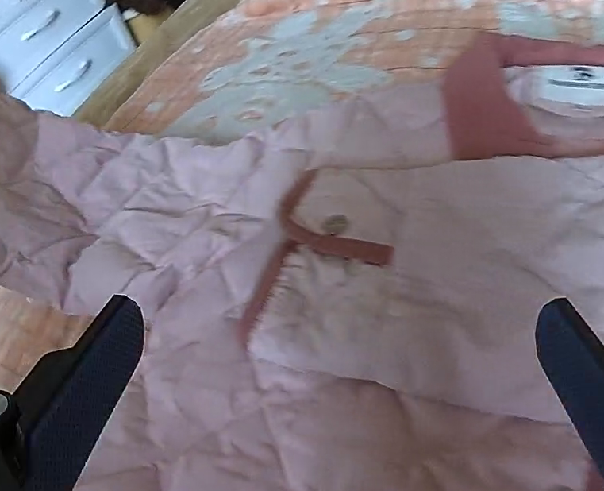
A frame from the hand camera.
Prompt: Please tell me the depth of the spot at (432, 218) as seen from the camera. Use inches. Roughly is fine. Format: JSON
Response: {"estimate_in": 11}

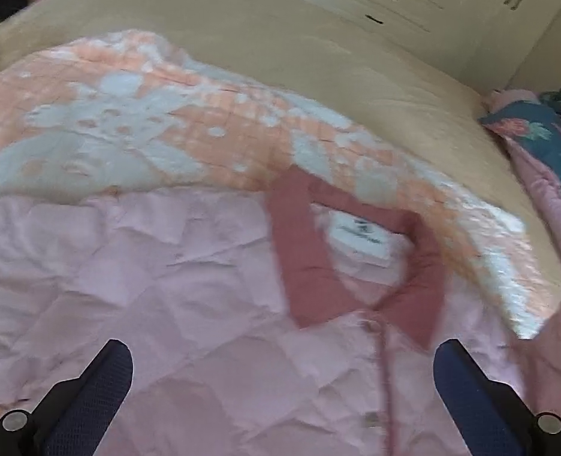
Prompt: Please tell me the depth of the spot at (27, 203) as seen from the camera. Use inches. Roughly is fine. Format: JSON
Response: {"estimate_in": 10}

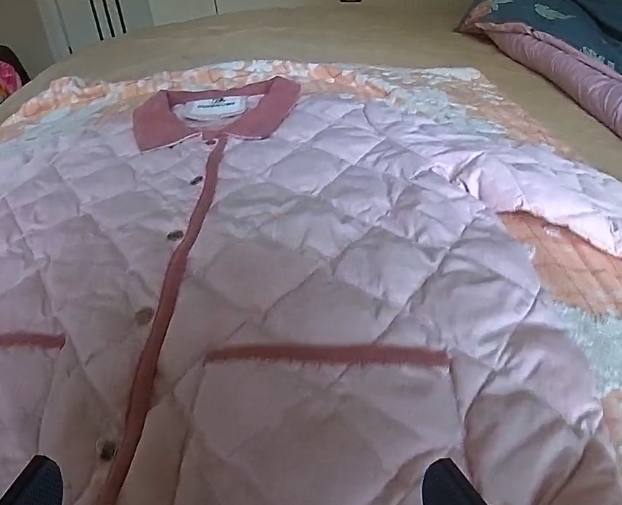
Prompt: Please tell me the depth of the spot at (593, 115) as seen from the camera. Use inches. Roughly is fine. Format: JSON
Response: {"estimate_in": 29}

